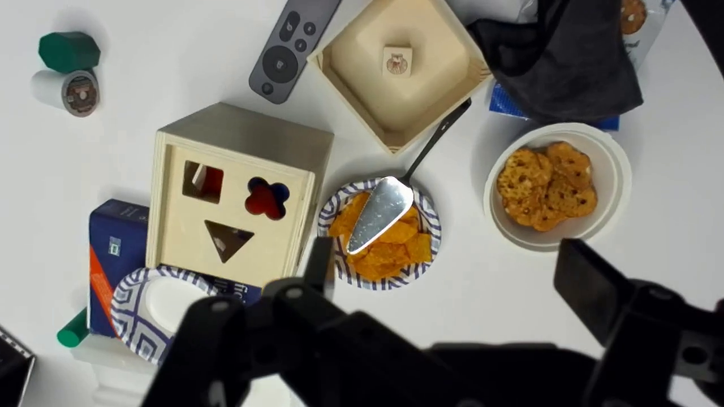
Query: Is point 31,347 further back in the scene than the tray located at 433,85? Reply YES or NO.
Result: YES
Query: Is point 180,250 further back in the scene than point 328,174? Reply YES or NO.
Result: NO
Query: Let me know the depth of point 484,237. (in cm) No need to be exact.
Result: 53 cm
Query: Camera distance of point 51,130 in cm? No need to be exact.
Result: 50 cm
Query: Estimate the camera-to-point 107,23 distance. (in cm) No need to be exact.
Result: 45 cm
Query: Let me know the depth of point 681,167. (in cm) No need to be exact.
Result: 48 cm
